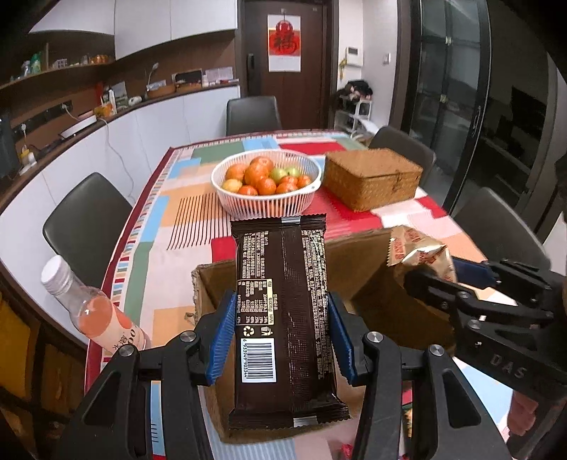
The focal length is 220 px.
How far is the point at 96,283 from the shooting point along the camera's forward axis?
0.49m

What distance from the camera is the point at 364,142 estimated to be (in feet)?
5.82

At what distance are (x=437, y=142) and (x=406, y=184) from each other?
125.7 centimetres

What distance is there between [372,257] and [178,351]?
0.735 ft

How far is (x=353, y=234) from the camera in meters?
0.21

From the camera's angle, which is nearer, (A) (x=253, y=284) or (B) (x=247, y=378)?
(B) (x=247, y=378)

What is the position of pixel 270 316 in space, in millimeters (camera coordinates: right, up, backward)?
(-6, -39, -108)

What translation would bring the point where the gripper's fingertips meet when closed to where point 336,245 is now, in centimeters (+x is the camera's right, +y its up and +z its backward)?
(5.4, 3.0, -7.6)

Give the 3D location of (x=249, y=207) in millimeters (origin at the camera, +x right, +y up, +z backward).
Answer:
(-62, 65, -426)

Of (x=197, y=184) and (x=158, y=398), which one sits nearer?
(x=158, y=398)

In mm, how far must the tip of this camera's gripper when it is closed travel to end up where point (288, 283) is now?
18

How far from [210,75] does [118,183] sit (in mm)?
1196

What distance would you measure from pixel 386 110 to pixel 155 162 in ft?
6.88

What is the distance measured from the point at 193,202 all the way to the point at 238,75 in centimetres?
169.9

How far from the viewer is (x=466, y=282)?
0.12 meters

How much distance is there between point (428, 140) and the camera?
4.236 feet

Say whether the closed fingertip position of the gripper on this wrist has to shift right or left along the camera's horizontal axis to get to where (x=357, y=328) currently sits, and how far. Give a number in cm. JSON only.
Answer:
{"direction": "right", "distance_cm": 3.3}

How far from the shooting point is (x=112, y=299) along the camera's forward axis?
30.3 centimetres

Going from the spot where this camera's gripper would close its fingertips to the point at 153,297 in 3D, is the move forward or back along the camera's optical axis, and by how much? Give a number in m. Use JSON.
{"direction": "forward", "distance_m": 0.192}

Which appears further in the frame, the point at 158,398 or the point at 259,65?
the point at 259,65

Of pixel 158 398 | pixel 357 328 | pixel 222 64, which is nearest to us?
pixel 357 328

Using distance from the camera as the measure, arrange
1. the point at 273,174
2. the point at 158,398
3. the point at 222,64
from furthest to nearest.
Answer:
the point at 222,64 → the point at 273,174 → the point at 158,398

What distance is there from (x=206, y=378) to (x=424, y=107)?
6.402ft

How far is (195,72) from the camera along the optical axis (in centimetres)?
136.0

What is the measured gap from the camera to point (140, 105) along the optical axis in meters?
1.23

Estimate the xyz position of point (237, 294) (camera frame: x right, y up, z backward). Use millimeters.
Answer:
(-24, -30, -115)

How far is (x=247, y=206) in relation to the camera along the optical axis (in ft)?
1.39
